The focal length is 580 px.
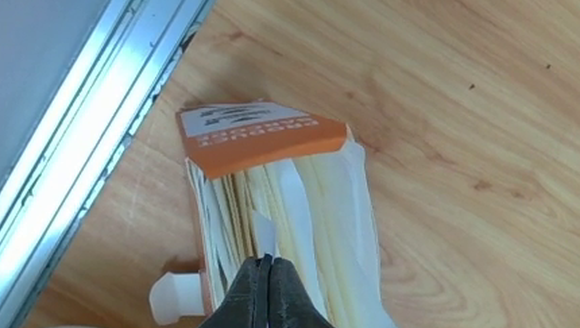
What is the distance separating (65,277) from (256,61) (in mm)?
159

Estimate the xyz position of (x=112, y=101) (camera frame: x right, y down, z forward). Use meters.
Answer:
(-0.100, -0.034, 0.327)

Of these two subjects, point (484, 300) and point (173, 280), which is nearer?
point (173, 280)

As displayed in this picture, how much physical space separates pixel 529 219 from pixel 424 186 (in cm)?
6.6

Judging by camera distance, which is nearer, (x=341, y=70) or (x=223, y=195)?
(x=223, y=195)

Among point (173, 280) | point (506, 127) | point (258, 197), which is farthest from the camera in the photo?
point (506, 127)

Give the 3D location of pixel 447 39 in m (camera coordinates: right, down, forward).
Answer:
(0.084, -0.066, 0.318)

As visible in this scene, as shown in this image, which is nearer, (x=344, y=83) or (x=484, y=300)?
(x=344, y=83)

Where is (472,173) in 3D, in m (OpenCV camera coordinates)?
(0.102, 0.006, 0.331)

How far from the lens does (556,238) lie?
1.120 feet

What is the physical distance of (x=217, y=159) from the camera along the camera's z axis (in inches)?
6.89

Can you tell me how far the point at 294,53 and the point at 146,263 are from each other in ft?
0.46

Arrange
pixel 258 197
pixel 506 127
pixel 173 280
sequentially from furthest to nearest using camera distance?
pixel 506 127 > pixel 173 280 > pixel 258 197

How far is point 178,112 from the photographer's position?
303mm

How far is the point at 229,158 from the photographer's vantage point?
0.17m

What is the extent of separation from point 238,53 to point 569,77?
18.3 centimetres

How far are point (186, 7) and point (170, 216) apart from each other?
11.3 centimetres

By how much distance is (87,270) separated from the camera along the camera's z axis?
1.041ft

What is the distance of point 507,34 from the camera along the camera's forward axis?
321 mm

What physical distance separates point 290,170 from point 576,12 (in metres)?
0.23

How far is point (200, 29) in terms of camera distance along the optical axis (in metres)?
0.31

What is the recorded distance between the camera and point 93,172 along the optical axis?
0.32 meters

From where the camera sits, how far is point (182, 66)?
12.13 inches
